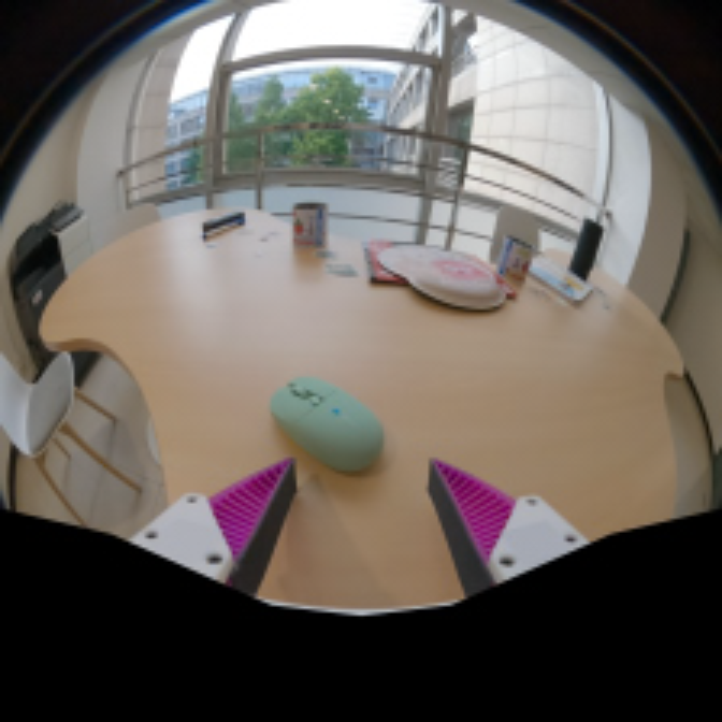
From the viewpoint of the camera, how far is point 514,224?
1.272 metres

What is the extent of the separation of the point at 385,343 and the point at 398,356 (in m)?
0.025

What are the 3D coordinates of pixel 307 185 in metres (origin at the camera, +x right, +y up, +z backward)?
(-0.347, 1.130, -1.550)

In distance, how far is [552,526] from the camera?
0.231ft

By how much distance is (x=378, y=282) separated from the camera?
43.4 centimetres

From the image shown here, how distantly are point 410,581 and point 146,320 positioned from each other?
1.447 ft

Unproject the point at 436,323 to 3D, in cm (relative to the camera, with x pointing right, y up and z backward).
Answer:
(9.9, 4.8, -36.2)

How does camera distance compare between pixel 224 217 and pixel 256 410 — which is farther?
pixel 224 217

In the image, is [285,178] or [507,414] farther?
[285,178]

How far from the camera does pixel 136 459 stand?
818mm

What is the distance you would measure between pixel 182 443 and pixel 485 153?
198.6 cm

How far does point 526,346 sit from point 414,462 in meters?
0.254

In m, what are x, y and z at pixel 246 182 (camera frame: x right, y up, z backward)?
(-0.794, 1.229, -1.540)

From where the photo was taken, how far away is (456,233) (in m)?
1.723

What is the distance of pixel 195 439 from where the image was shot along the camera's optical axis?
0.204 metres

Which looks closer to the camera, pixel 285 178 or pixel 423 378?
pixel 423 378

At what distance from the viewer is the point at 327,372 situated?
280 millimetres

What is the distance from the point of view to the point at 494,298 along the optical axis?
1.353 feet

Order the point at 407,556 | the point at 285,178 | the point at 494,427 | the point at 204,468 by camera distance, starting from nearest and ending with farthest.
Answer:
the point at 407,556 < the point at 204,468 < the point at 494,427 < the point at 285,178

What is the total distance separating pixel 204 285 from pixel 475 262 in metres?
0.524

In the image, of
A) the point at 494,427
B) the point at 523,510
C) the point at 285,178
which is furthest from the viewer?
the point at 285,178

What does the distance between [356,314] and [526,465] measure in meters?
0.267

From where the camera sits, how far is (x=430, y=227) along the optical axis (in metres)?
1.720
